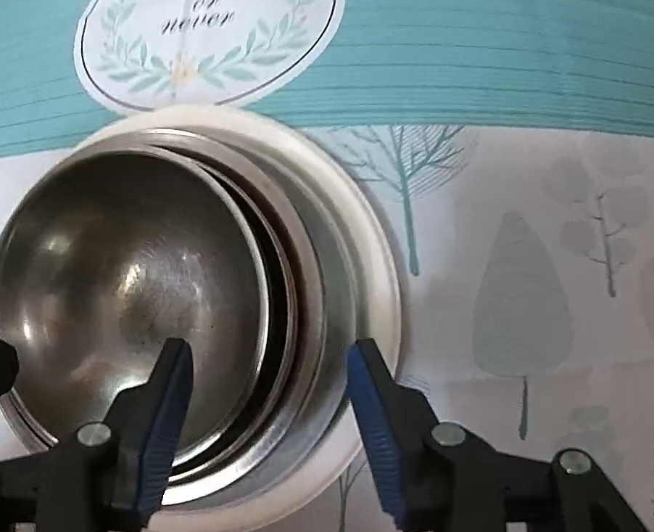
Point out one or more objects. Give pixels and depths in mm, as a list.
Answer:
- white plate (377,271): 203 mm

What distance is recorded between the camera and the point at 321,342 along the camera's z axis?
0.15 meters

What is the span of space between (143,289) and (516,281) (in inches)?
7.03

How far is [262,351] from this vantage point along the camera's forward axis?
5.02 inches

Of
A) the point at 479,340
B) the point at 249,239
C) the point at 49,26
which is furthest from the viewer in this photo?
the point at 49,26

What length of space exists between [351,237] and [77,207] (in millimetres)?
121

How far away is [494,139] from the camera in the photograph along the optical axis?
235 millimetres

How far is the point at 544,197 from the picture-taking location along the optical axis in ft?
0.74

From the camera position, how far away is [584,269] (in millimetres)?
217

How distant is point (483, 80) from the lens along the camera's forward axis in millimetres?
243

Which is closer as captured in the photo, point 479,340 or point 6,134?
point 479,340

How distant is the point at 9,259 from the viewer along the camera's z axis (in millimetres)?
135

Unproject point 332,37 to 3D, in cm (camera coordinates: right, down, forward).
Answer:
(0.7, -14.3, 25.3)

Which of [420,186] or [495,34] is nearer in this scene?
[420,186]

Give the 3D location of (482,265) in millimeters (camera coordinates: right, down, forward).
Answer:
(81, 1, 220)

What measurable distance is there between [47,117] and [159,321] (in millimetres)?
210

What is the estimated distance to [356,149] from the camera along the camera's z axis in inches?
9.25
